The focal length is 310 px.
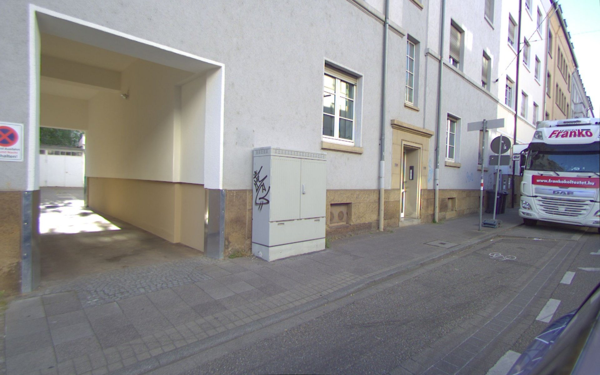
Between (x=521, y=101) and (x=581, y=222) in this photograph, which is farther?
(x=521, y=101)

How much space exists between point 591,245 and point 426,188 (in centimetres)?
416

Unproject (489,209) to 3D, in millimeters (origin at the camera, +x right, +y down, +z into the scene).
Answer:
(9143, 1150, 14633)

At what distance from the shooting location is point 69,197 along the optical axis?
1608cm

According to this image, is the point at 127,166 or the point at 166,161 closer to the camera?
the point at 166,161

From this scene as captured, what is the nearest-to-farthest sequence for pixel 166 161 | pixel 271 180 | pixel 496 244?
pixel 271 180, pixel 166 161, pixel 496 244

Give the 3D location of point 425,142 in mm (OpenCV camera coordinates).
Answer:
(4193, -1313, 10077)

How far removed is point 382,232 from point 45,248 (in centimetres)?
702

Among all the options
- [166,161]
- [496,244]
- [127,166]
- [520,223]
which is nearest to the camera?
[166,161]

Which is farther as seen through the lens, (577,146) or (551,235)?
(577,146)

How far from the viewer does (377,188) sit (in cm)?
825

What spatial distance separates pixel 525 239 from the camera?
815 centimetres

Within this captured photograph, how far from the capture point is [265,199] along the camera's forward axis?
5.23m

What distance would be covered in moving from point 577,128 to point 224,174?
11524 mm

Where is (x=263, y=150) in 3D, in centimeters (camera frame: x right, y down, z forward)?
(-55, -54, 529)

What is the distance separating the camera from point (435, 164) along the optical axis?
10726 millimetres

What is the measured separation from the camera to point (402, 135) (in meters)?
9.10

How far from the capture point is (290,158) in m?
5.39

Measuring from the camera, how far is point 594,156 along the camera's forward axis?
970cm

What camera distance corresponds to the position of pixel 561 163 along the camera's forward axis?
33.3 feet

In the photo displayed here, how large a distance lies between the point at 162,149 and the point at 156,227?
5.74 feet

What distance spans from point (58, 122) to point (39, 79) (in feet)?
33.6

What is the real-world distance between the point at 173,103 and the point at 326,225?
4.00 meters
